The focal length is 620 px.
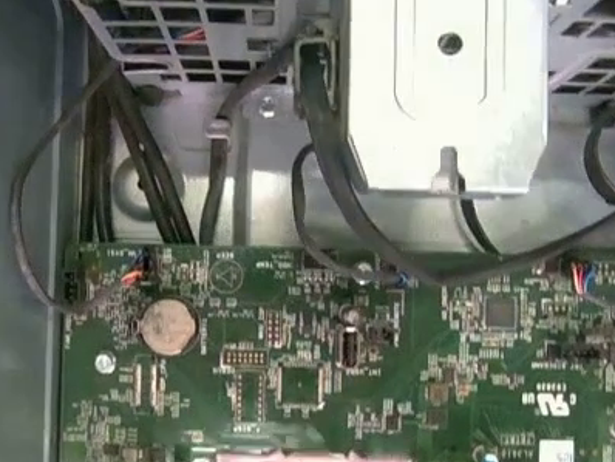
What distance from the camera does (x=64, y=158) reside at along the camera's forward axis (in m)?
0.225

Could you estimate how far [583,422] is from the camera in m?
0.228

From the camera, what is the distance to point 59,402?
21.9cm

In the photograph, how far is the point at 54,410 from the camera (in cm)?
21.5

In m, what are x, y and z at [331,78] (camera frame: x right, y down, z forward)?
(0.006, -0.041, 0.170)

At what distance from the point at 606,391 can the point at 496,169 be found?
12.7cm

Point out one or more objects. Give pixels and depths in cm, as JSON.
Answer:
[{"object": "metal drive cage", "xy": [451, 51], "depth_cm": 15.3}]

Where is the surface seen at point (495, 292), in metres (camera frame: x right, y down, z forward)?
(0.070, 0.023, 0.231)

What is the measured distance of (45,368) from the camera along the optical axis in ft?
0.692

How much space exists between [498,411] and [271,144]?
0.134 metres

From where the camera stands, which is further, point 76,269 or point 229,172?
point 229,172

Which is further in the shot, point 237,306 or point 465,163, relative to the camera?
point 237,306

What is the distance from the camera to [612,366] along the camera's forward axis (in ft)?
0.757

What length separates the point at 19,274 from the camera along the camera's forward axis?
7.37 inches

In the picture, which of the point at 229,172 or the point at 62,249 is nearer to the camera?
the point at 62,249

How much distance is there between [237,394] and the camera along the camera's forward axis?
0.222 metres

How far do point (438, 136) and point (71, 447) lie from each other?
0.555ft

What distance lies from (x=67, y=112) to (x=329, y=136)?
98 mm
